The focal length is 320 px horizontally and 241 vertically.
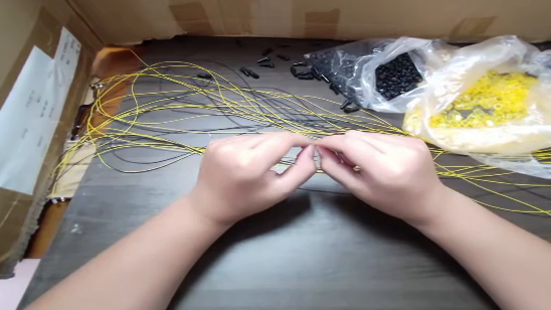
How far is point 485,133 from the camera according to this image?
1.244 feet

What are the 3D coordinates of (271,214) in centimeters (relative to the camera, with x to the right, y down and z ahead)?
(-0.4, 8.1, 37.6)

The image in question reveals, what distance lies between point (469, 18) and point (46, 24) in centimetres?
61.5

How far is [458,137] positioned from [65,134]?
1.656 feet

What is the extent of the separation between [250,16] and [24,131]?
1.207ft

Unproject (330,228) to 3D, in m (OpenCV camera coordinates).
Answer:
(0.056, 0.096, 0.360)

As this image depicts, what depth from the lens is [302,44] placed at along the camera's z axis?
0.512 metres

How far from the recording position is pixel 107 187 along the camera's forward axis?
0.392 metres

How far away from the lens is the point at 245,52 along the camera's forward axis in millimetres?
504

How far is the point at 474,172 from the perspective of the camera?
0.373 m

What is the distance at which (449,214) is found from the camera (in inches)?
11.14

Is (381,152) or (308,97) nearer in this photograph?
(381,152)

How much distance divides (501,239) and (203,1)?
20.35 inches

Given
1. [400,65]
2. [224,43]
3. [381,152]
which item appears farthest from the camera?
[224,43]

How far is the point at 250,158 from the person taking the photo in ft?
0.861

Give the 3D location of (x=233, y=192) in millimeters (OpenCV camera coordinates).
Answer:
(-35, 38, 281)

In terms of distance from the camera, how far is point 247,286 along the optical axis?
0.334m

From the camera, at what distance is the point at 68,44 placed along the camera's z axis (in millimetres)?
425

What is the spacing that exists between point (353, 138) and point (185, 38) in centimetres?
43.8

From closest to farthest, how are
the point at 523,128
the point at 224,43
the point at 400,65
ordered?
the point at 523,128, the point at 400,65, the point at 224,43

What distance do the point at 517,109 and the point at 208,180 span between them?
16.72 inches

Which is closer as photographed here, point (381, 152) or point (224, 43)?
point (381, 152)
